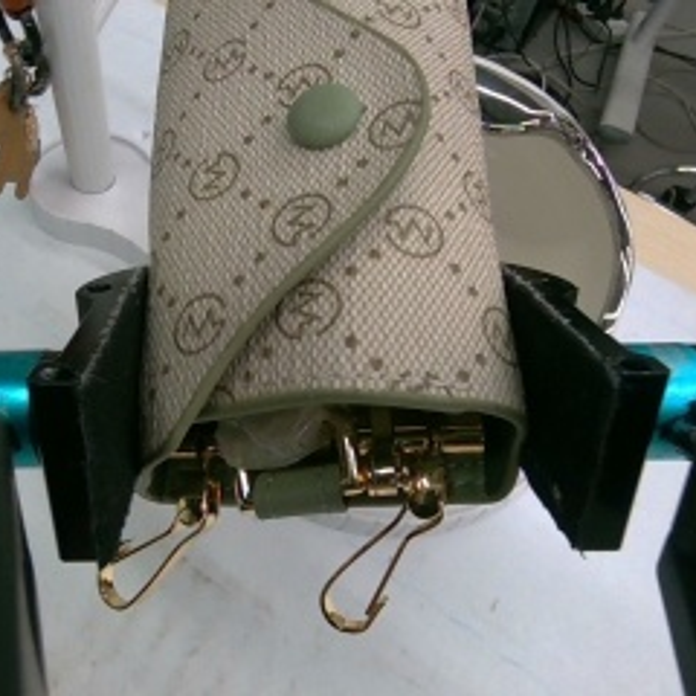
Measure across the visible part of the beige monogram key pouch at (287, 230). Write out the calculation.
True size ≈ 5.3 cm
Edge pixels: (153, 232), (492, 229)
Size in the image = √((492 - 153)² + (232 - 229)²) = 339 px
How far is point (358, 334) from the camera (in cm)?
8.5
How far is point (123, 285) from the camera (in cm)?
10.0
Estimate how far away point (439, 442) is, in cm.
9.3
